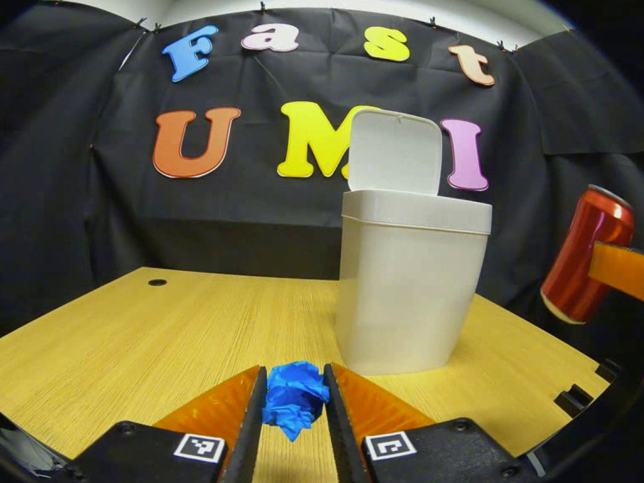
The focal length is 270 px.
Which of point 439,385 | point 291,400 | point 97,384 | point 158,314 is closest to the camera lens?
point 291,400

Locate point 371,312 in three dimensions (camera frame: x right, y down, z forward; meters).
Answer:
(0.063, 0.100, 0.321)

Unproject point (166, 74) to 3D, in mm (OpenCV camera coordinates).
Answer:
(-544, -720, 678)

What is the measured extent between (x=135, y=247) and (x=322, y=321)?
25.85 inches

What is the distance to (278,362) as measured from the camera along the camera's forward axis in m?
0.353

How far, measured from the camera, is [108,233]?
688 mm

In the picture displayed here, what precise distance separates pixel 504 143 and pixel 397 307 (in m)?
0.914

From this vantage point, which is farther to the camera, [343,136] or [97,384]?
[343,136]

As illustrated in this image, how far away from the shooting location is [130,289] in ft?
1.751

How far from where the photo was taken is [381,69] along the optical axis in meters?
0.769

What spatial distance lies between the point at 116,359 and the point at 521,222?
3.869 ft

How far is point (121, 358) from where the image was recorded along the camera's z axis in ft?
0.912

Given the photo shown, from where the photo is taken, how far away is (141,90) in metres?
0.663

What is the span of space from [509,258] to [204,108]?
118.6cm

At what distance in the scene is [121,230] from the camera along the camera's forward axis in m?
0.701

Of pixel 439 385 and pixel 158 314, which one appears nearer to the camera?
pixel 439 385

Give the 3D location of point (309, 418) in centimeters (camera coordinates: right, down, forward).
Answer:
(-0.4, 9.4, 10.1)

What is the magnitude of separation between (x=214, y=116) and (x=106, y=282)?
2.415 ft

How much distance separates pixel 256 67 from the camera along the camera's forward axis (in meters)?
0.723

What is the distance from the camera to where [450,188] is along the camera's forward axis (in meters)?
0.777

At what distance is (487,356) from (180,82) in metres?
1.224

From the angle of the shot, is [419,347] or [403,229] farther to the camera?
[419,347]

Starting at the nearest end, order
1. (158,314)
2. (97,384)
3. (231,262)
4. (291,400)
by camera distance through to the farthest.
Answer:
(291,400) → (97,384) → (158,314) → (231,262)
